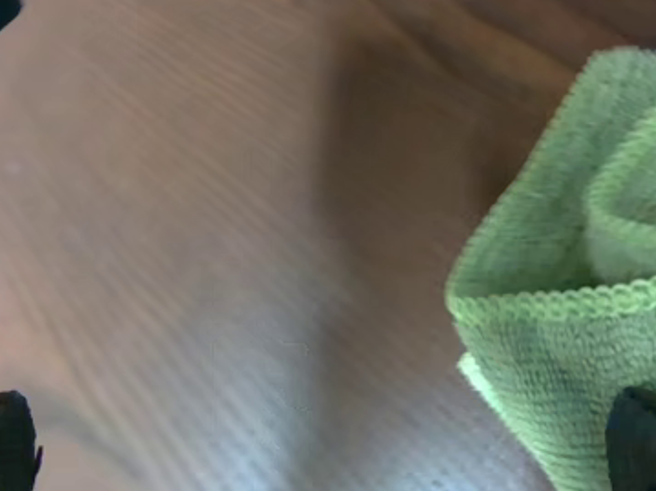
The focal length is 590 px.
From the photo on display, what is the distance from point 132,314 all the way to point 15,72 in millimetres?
164

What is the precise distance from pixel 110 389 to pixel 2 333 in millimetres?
77

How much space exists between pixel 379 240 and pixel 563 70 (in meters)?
0.075

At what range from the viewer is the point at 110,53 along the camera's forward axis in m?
0.269

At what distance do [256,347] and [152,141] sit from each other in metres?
0.102

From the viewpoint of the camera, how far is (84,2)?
28.6cm

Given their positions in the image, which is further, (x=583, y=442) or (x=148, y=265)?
(x=148, y=265)

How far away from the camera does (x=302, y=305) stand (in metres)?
0.201

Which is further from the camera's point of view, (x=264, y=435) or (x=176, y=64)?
(x=176, y=64)

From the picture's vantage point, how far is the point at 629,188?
0.112 meters

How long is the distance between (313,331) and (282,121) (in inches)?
3.05

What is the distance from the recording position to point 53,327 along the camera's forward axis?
0.256 metres

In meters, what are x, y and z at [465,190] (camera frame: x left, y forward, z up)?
(-0.041, 0.181, 0.017)

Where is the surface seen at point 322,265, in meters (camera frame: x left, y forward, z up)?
(0.002, 0.199, -0.006)

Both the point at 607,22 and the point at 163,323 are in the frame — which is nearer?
the point at 607,22

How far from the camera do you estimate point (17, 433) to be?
0.307 ft

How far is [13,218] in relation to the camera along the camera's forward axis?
282 mm

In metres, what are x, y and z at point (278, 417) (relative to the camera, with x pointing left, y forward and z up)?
(0.016, 0.198, -0.056)

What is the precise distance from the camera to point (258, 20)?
23.0 centimetres

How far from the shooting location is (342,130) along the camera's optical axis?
204 mm

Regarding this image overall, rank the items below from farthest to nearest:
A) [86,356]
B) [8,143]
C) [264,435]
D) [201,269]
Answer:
[8,143] → [86,356] → [201,269] → [264,435]

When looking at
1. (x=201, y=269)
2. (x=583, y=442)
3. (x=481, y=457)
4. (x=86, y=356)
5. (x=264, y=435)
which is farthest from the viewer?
(x=86, y=356)

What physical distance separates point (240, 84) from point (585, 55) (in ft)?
0.407
